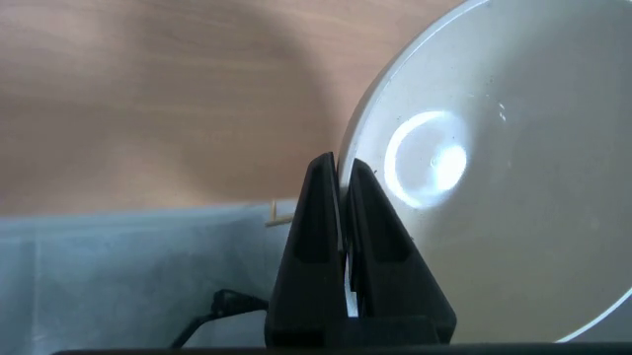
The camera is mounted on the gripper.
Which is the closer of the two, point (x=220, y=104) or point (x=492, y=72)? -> point (x=492, y=72)
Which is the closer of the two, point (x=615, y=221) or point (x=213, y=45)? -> point (x=615, y=221)
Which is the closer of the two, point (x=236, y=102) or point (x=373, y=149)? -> point (x=373, y=149)
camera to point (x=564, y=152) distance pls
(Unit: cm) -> 14.9
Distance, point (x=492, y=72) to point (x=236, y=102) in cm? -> 14.9
